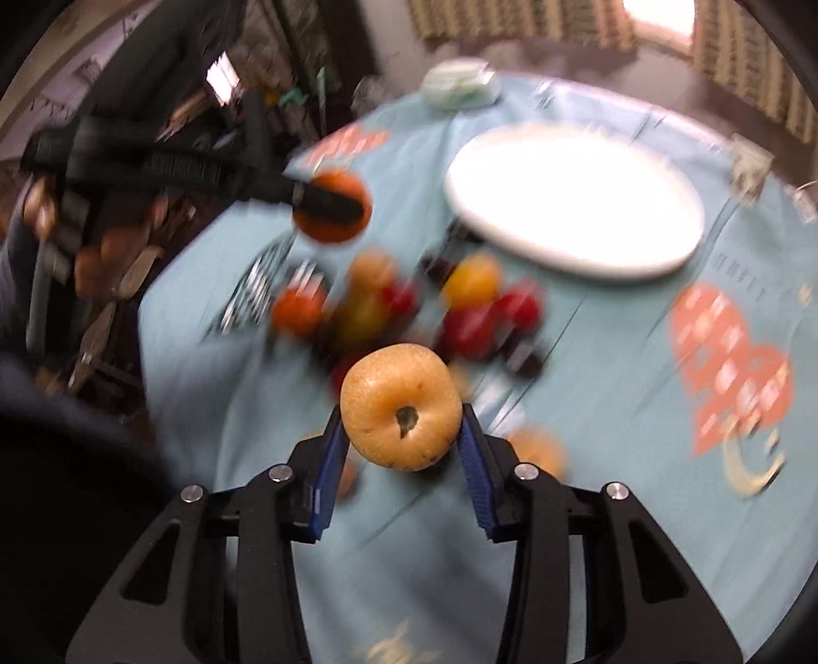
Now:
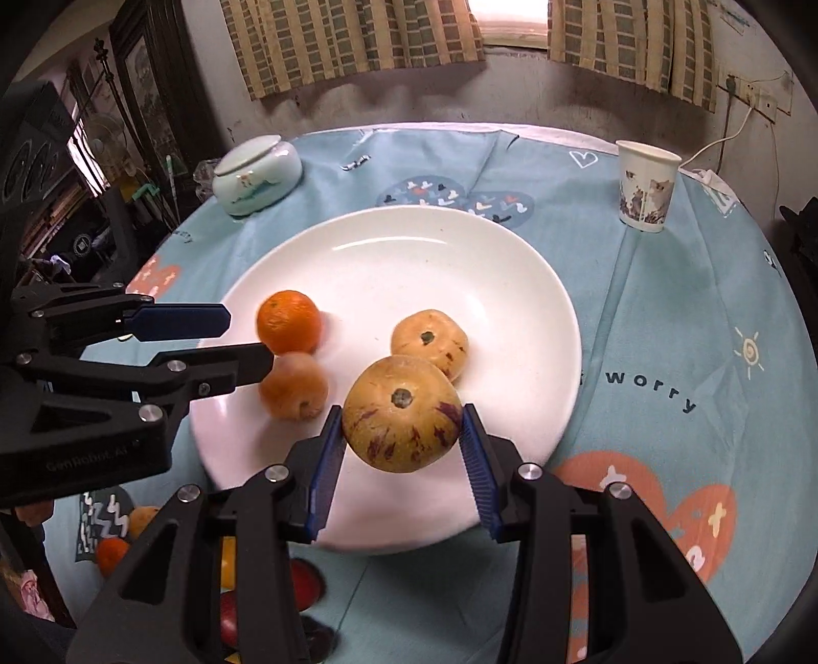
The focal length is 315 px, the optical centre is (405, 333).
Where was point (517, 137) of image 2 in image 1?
[663, 118]
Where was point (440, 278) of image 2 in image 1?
[619, 176]
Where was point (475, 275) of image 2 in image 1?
[641, 180]
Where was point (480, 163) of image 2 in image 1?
[636, 130]
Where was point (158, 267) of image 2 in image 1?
[362, 131]
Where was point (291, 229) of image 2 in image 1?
[501, 128]
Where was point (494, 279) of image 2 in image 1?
[652, 184]
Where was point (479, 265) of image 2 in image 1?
[643, 175]
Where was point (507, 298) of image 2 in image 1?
[660, 195]
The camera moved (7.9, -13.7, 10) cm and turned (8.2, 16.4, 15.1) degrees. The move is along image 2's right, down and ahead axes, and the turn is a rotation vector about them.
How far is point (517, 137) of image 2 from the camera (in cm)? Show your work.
In image 1: (663, 118)
Lens distortion: too large to triangulate
Depth by eye ~ 37.2 cm
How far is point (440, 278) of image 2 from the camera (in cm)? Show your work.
In image 1: (619, 176)
Lens distortion: too large to triangulate
Depth by eye ~ 23.3 cm
